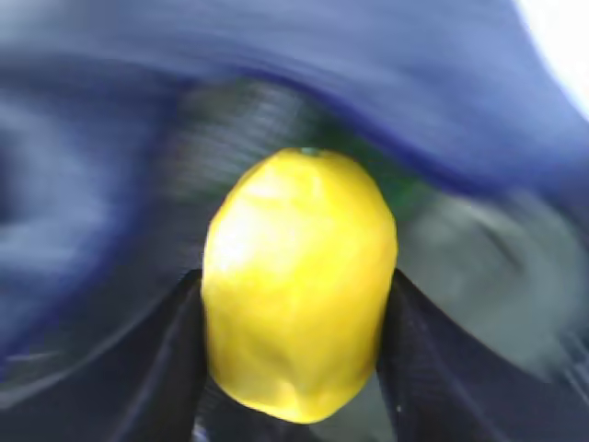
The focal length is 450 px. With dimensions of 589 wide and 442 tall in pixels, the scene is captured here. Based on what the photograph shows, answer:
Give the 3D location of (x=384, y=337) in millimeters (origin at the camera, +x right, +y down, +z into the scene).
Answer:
(21, 31, 107)

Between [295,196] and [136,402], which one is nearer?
[136,402]

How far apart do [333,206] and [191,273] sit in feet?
0.135

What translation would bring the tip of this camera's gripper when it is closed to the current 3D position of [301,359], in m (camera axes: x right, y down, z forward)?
(0.002, 0.008, -0.025)

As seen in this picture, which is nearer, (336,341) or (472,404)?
(472,404)

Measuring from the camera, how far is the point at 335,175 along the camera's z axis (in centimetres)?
10.2

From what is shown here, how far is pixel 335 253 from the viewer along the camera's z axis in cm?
9.4

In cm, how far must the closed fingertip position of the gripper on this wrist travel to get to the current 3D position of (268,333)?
2.6

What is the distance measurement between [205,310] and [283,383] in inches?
0.93

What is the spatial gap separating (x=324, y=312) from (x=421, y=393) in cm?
2.4

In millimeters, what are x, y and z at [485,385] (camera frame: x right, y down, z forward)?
(29, 27, 69)

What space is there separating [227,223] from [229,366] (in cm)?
3.2

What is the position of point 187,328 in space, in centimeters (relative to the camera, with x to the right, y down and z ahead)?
(-2.2, 2.5, 9.3)

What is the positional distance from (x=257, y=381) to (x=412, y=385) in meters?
0.033

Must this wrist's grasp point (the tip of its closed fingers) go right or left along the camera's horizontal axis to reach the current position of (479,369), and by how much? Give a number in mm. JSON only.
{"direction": "right", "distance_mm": 31}

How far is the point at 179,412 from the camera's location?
89mm

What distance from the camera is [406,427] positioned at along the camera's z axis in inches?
3.69

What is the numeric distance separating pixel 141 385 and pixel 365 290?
0.161ft

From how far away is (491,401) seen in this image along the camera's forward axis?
6.5 centimetres

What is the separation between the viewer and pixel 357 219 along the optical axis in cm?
9.8

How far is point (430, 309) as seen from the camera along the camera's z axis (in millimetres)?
94

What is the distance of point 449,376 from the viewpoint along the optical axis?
72mm

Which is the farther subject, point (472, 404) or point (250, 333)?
point (250, 333)

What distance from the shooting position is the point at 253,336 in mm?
97
